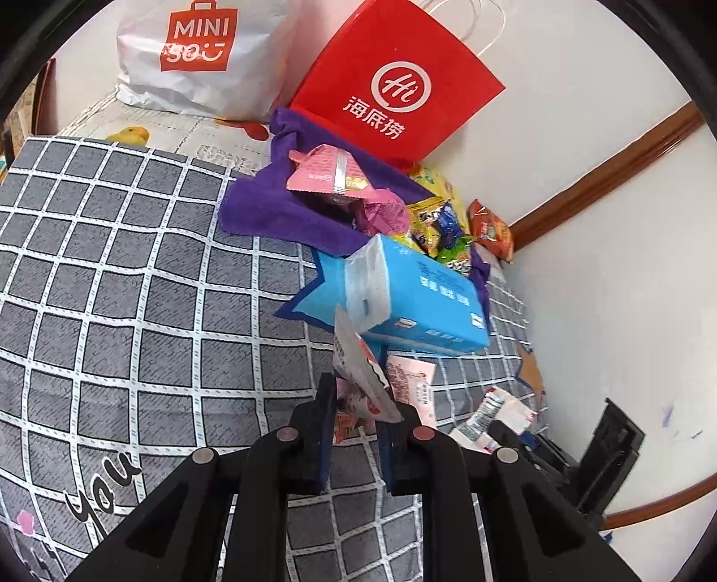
Input: Compared with pixel 508,401, is pixel 446,234 closer to the camera? Answer yes or no.
Output: no
Input: Compared with pixel 569,243, is pixel 142,422 closer to the camera? Answer yes or no.
Output: yes
Input: Compared with pixel 301,487, is pixel 326,347 closer to the camera? Answer yes or no.
Output: no
Input: Judge whether pixel 368,229 lies more than 0.2 meters away from the camera. Answer yes or no.
Output: yes
Input: Estimate the distance that separates pixel 142,422 and pixel 446,234. Reply in plain English.
Output: 0.395 meters or so.
Input: What is the Euclidean distance between pixel 301,487 and pixel 326,347? Reply in plain English.
Output: I get 0.160 meters.
